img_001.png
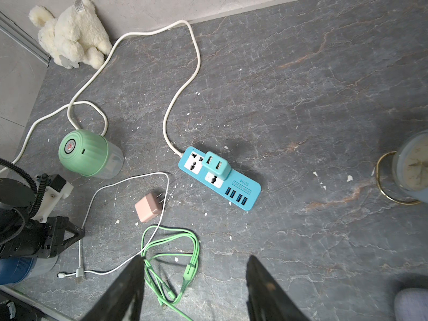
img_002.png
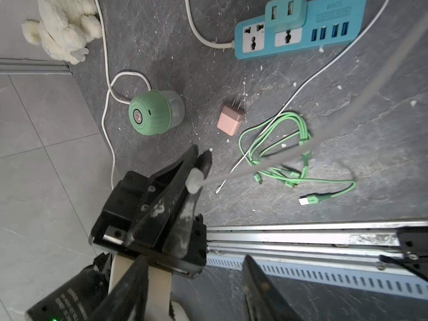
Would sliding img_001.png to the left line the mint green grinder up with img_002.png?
no

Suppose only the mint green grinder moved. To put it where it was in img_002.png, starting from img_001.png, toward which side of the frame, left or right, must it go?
right

